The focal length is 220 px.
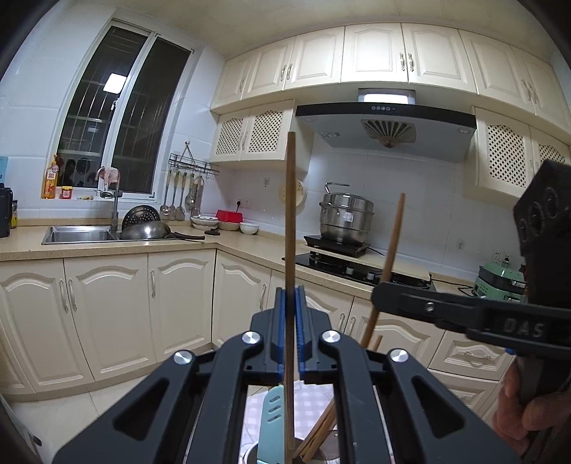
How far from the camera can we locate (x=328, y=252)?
1012 millimetres

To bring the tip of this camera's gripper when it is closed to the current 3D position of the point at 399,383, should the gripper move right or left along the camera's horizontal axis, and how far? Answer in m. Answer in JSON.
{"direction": "right", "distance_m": 0.035}

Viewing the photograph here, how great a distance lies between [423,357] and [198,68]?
2334 millimetres

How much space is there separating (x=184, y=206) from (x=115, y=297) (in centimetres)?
98.3

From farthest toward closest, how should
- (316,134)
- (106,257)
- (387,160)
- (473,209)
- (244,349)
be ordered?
(316,134) > (387,160) > (473,209) > (106,257) > (244,349)

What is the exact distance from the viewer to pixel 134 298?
82.7cm

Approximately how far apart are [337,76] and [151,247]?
4.254 ft

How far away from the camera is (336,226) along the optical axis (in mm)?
1071

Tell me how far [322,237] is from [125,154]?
1432mm

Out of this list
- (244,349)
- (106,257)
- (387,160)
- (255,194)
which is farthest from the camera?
(255,194)

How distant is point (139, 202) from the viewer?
4.231 feet

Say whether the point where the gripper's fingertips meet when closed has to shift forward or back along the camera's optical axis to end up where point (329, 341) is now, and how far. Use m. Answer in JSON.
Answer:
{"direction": "back", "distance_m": 0.055}

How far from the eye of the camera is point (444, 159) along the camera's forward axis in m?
1.020

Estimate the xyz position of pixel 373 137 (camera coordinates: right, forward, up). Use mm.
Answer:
(497, 1106, 585)

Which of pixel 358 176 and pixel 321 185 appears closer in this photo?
pixel 358 176

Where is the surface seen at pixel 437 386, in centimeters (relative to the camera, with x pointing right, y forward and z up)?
(4.7, 4.5, -4.6)

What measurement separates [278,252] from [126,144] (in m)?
1.304

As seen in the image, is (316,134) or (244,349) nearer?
(244,349)

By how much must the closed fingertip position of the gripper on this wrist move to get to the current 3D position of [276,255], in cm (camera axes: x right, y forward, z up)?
(-6.1, 102.0, -5.3)

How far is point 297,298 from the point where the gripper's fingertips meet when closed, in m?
0.022

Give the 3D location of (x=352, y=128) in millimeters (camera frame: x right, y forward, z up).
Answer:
(361, 1075, 612)

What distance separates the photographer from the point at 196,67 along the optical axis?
49.68 inches

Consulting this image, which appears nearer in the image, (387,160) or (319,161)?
(387,160)

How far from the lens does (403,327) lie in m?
0.706

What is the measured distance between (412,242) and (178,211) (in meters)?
1.647

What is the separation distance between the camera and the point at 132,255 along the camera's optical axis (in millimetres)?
801

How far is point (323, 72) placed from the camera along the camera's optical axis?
981 mm
